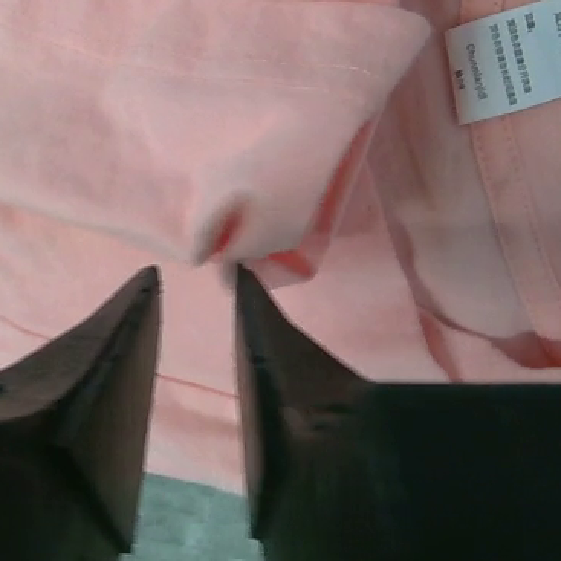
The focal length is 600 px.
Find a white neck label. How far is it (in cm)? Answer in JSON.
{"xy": [523, 54], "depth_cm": 15.5}
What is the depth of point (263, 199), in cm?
15.1
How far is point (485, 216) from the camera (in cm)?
17.1
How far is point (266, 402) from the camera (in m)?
0.074
